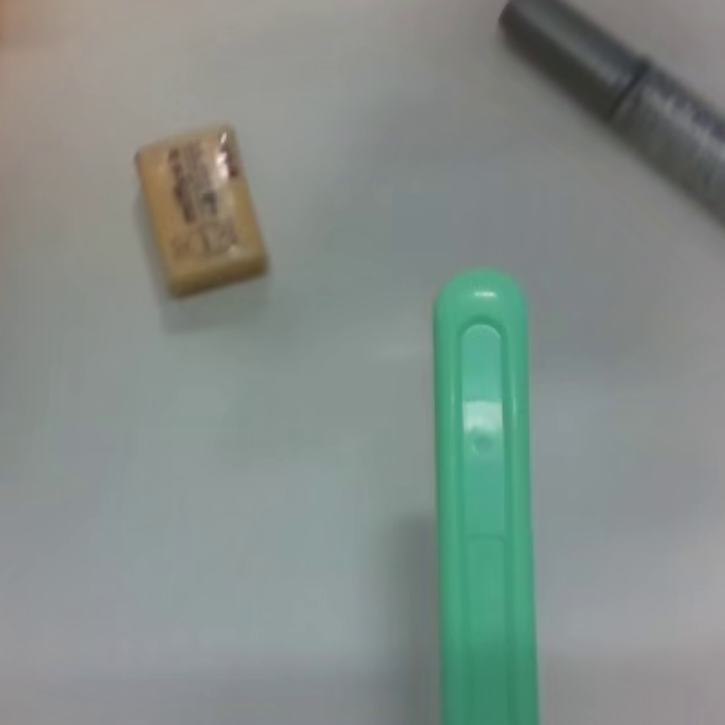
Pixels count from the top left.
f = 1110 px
Straight-line distance, the tan eraser located at (203, 212) to the grey pen-shaped glue located at (674, 114)? Measure in metres. Leave out the unit.
0.099
Not the length, the width: how wide is the tan eraser? Measure in metres. Leave out the unit.
0.021
What's the span of the tan eraser along its longest direction? Measure in metres. Leave out the unit.
0.034
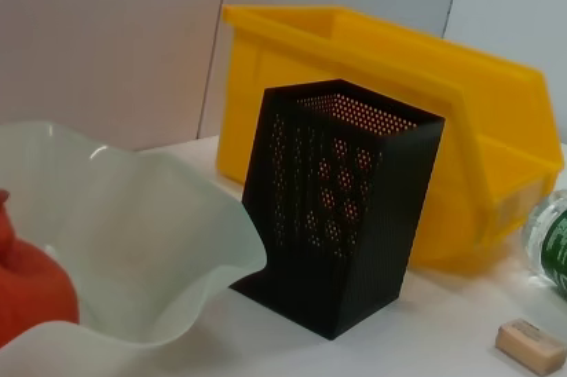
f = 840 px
Not the length, the width: how wide is the trash can? Measure in metres. Leave out the unit.
0.096
